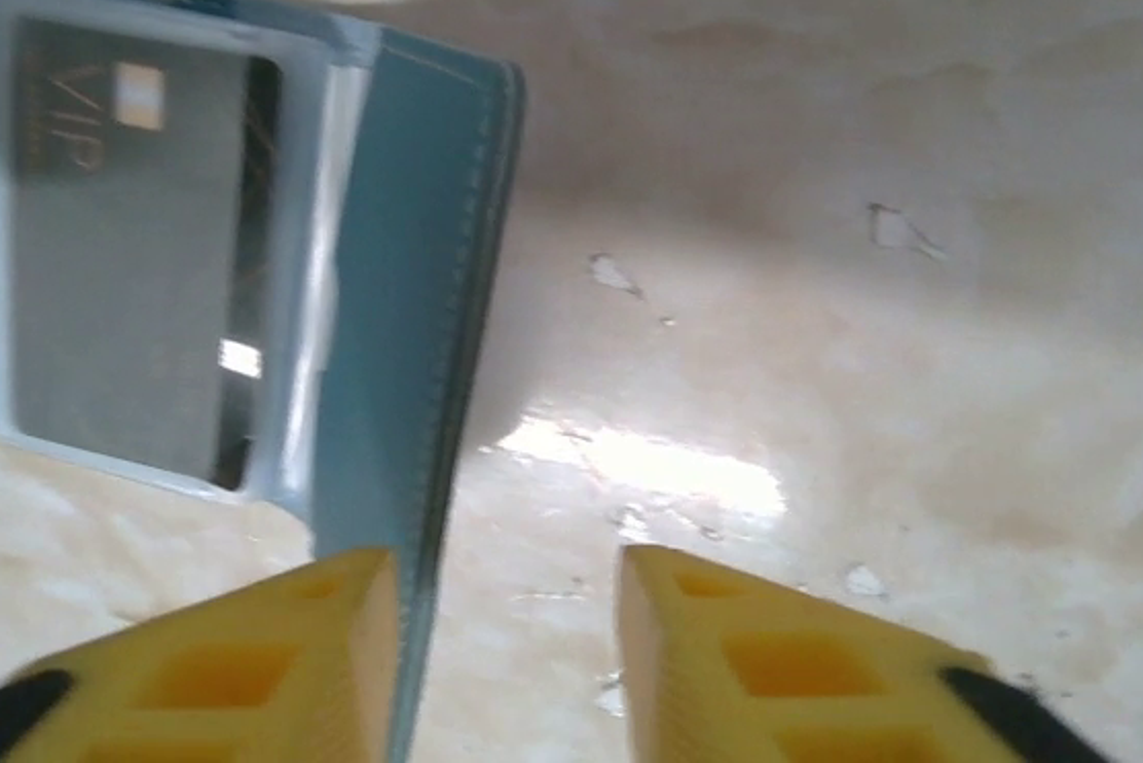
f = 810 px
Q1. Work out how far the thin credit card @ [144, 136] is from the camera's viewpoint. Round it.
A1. 15 cm

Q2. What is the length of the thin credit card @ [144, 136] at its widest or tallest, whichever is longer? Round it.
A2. 9 cm

